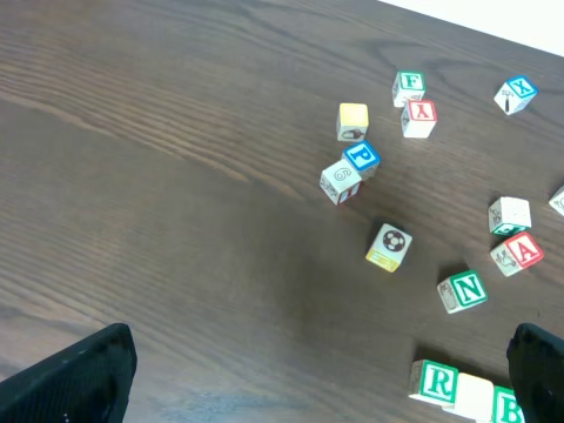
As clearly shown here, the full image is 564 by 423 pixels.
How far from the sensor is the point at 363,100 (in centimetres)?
45.9

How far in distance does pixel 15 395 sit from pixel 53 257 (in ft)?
1.15

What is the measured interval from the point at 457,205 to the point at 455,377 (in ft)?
0.60

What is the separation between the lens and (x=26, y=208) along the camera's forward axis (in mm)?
398

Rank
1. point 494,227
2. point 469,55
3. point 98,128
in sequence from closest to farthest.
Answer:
point 494,227 < point 98,128 < point 469,55

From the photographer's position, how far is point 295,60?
0.49m

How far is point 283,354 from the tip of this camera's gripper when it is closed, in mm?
257

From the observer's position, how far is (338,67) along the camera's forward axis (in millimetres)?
483

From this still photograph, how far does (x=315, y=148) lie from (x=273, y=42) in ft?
0.57

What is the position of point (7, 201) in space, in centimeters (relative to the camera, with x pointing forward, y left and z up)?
(40.1, 26.9, 1.0)

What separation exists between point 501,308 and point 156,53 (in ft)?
1.61

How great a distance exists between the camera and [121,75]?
1.553 feet

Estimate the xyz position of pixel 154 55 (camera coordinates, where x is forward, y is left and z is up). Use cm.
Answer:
(48.9, 15.7, 19.3)

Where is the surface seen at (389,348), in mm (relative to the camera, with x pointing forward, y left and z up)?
(336, -97, -124)

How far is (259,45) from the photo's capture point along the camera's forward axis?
498mm

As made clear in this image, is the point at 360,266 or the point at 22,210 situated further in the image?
the point at 22,210

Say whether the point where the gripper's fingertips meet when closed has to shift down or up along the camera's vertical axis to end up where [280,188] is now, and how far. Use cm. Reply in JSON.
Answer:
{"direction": "up", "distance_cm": 5.8}

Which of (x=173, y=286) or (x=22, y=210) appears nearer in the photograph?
(x=173, y=286)

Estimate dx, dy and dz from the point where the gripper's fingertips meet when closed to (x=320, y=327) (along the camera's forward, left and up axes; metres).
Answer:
(0.250, -0.027, -0.071)

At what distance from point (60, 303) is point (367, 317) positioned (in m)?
0.28

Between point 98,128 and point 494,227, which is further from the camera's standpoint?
point 98,128

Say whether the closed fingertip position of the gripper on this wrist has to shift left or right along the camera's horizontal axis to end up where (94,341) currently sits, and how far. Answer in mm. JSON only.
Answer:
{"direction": "left", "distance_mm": 49}

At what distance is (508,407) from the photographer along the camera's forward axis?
28.7cm

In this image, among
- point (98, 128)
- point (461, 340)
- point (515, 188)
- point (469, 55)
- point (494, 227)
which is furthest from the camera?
point (469, 55)

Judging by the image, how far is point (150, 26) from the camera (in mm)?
512

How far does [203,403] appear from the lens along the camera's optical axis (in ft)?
1.05

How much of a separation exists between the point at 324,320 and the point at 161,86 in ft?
1.08
